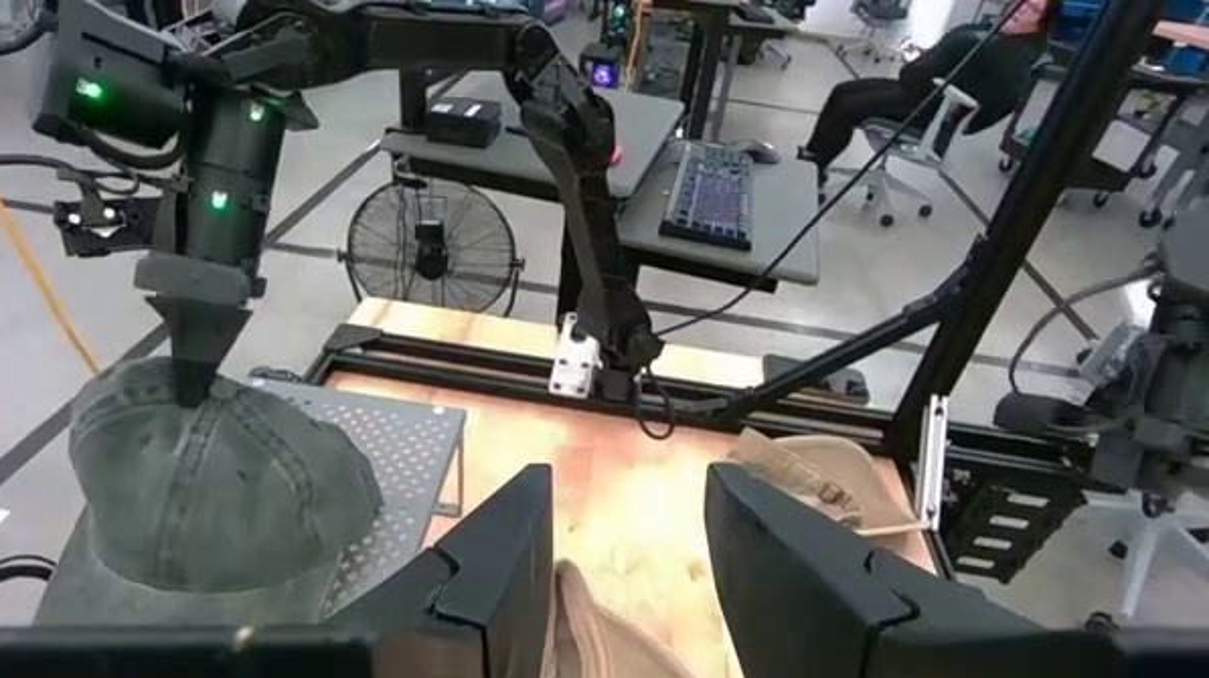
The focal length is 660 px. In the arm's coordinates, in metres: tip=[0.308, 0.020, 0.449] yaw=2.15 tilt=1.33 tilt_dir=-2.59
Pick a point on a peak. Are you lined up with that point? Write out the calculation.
Peak: pixel (219, 399)
Where the gripper would land if it went straight down: below the picture
Gap right in the picture ≈ -0.212 m
Gap up in the picture ≈ 0.255 m
Picture right, in the arm's axes = (cos(yaw), sin(yaw)) = (cos(2.15), sin(2.15)) = (-0.547, 0.837)
Picture up, in the arm's axes = (-sin(yaw), cos(yaw)) = (-0.837, -0.547)
Move = gap right × picture right + gap up × picture up = -0.212 × (-0.547, 0.837) + 0.255 × (-0.837, -0.547) = (-0.097, -0.317) m
New position = tip + move = (0.308, 0.020) + (-0.097, -0.317) = (0.211, -0.297) m
Length of the move = √((-0.097)² + (-0.317)²) = 0.332 m
Lined up (within 0.02 m)? 0.332 ≥ 0.02, so no
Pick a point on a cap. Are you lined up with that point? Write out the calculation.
Cap: pixel (217, 486)
Where the gripper would land if it went straight down: below the picture
Gap right in the picture ≈ -0.197 m
Gap up in the picture ≈ 0.204 m
Picture right, in the arm's axes = (cos(yaw), sin(yaw)) = (cos(2.15), sin(2.15)) = (-0.547, 0.837)
Picture up, in the arm's axes = (-sin(yaw), cos(yaw)) = (-0.837, -0.547)
Move = gap right × picture right + gap up × picture up = -0.197 × (-0.547, 0.837) + 0.204 × (-0.837, -0.547) = (-0.063, -0.276) m
New position = tip + move = (0.308, 0.020) + (-0.063, -0.276) = (0.245, -0.256) m
Length of the move = √((-0.063)² + (-0.276)²) = 0.283 m
Lined up (within 0.02 m)? 0.283 ≥ 0.02, so no
